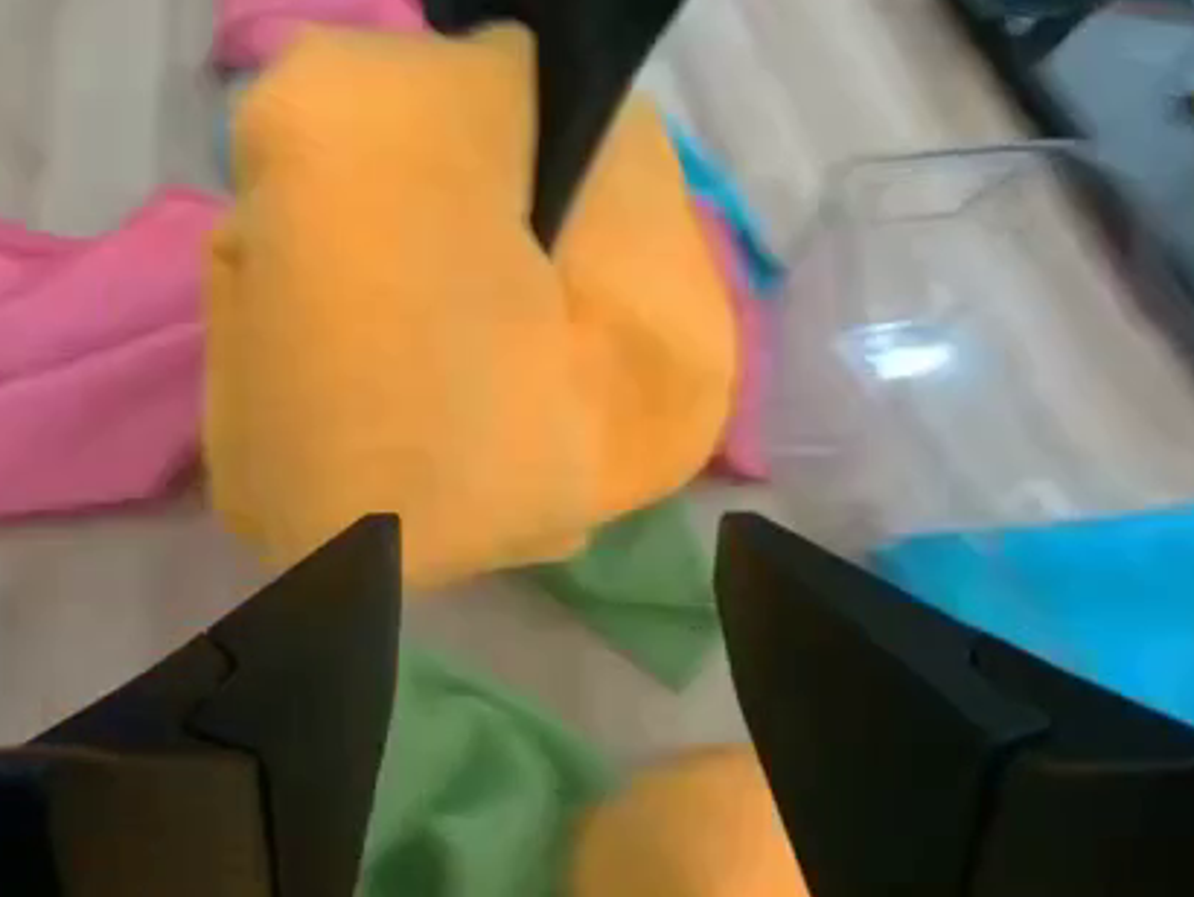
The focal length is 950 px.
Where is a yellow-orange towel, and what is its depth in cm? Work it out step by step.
Position in the image: (470, 382)
Edge pixels: (470, 39), (470, 572)
Span in pixels = 572 - 39 = 533 px
Actual span ≈ 9.8 cm
Depth = focal length * actual span / span in pixels = 950 * 9.8 / 533 = 17.5 cm
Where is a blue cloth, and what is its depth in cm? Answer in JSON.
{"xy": [1143, 598], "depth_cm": 34.7}
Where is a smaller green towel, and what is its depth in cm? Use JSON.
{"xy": [630, 586], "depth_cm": 31.4}
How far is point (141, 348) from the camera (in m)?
0.30
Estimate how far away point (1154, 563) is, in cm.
35.0
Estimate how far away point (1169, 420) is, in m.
0.48
